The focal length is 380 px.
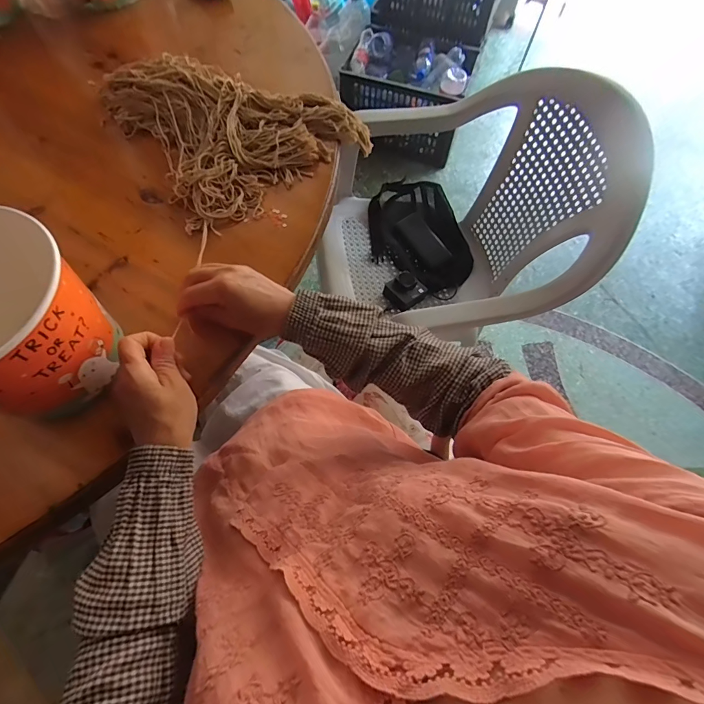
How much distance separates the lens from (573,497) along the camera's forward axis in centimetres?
22.5

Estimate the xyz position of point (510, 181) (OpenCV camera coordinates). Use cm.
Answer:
(33.5, -36.1, 79.7)

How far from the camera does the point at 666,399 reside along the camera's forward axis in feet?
3.989

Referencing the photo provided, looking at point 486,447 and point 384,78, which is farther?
point 384,78

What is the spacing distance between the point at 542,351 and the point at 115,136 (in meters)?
1.268

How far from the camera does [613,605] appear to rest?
0.178 meters

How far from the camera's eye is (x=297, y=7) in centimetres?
173.7

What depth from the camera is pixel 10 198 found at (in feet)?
1.601

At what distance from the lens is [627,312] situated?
1353 mm

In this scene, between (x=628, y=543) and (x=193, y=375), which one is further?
(x=193, y=375)

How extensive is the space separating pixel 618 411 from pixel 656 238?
767 millimetres

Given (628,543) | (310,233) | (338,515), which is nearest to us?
(628,543)

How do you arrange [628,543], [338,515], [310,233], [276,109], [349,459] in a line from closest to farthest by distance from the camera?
1. [628,543]
2. [338,515]
3. [349,459]
4. [310,233]
5. [276,109]

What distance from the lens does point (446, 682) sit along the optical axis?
179 mm

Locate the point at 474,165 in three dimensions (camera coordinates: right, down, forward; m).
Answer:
(0.528, -0.803, 1.619)

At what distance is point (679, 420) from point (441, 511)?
1.359 m

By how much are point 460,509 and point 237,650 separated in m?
0.163

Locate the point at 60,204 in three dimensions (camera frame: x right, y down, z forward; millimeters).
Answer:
(-380, -192, 490)

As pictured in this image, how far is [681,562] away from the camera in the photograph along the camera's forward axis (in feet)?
0.595

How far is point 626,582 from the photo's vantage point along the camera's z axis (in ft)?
0.598

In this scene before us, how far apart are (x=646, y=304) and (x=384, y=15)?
1525 millimetres

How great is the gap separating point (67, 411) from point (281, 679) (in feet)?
1.041

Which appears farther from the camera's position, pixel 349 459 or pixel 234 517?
pixel 349 459
